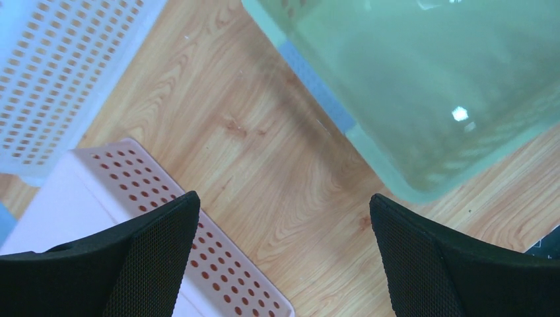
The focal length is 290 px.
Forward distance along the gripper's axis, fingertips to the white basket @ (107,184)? 2.8 inches
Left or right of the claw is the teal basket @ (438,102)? right
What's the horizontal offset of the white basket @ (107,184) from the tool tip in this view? left by 6.7 inches
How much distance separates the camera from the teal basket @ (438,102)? 10.3 inches
